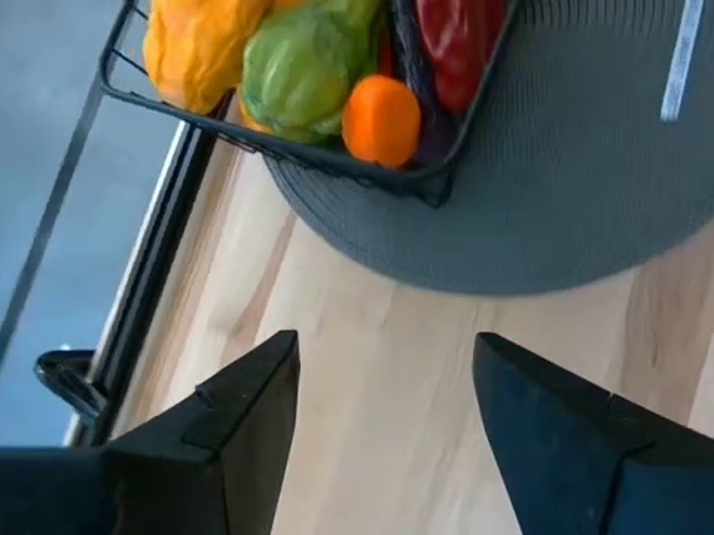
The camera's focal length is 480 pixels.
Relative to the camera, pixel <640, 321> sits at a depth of 271 millimetres.
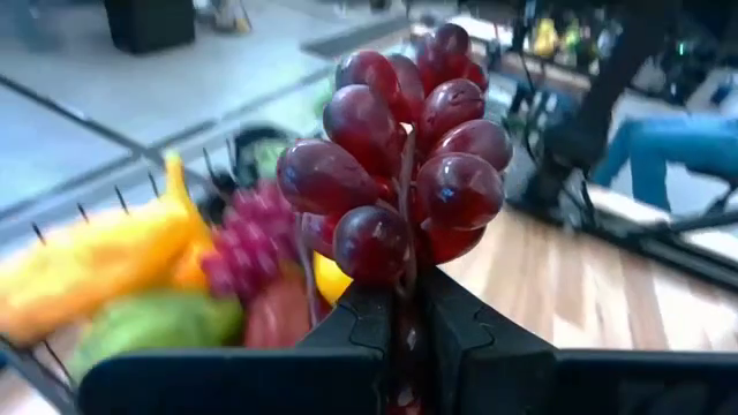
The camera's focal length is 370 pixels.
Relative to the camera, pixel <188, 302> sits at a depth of 232 millimetres.
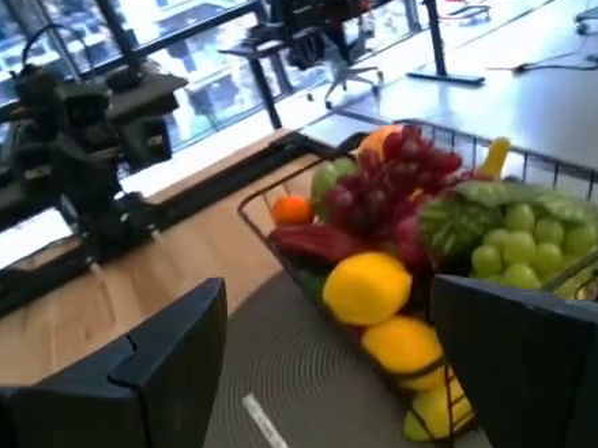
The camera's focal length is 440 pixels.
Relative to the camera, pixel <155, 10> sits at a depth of 3238 millimetres.
